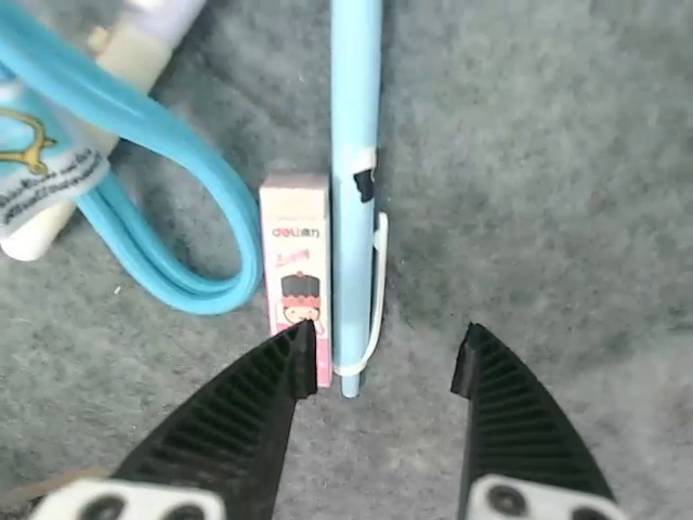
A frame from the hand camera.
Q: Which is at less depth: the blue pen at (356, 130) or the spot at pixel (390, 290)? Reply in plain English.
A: The closer one is the blue pen at (356, 130).
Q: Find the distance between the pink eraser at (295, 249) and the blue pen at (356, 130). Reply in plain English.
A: 3.3 centimeters
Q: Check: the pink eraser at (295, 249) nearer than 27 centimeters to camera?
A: yes
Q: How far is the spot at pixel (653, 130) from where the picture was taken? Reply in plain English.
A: 12.1 centimeters or so.
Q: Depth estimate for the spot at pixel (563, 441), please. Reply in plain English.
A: It's 8.8 centimeters away.
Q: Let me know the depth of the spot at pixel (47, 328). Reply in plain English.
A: Maybe 15.4 centimeters.
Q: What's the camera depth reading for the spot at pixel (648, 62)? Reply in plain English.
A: It's roughly 11.4 centimeters from the lens.
